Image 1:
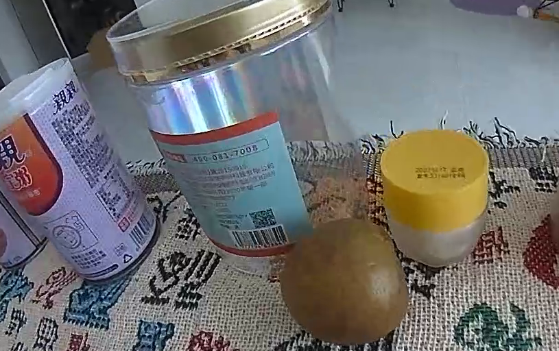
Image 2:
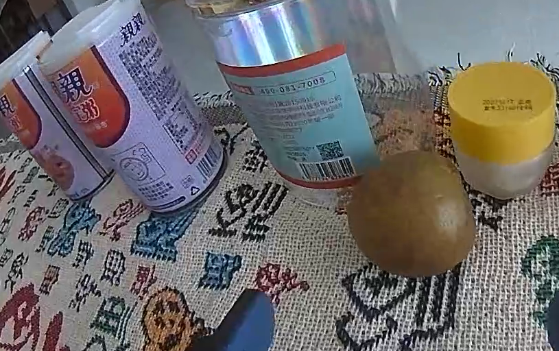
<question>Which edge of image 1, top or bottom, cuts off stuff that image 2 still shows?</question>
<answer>bottom</answer>
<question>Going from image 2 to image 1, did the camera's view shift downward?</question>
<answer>no</answer>
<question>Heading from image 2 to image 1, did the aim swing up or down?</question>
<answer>up</answer>
